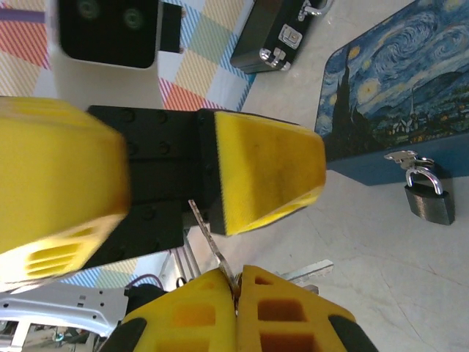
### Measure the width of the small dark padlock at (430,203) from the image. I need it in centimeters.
It measures about 2.9 centimetres.

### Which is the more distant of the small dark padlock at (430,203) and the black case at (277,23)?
The black case is farther.

